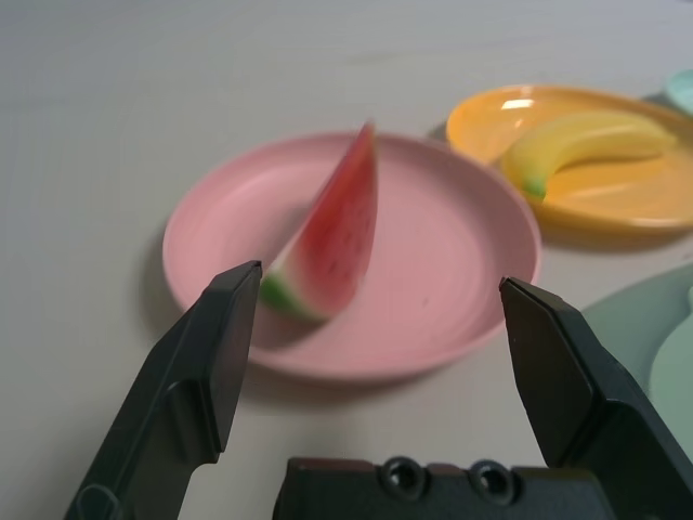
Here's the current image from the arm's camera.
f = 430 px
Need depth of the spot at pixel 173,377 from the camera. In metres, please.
The z-distance from the camera to the spot at pixel 173,377 is 0.078 m.

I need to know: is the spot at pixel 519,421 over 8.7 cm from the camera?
yes

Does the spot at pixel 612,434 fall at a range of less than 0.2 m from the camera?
yes

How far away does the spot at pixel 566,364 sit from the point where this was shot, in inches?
The spot at pixel 566,364 sits 3.5 in from the camera.

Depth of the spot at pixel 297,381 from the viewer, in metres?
The z-distance from the camera to the spot at pixel 297,381 is 0.193 m.

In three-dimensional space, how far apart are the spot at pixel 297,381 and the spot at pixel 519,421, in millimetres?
distance from the spot at pixel 297,381 to the spot at pixel 519,421 is roughly 95 mm

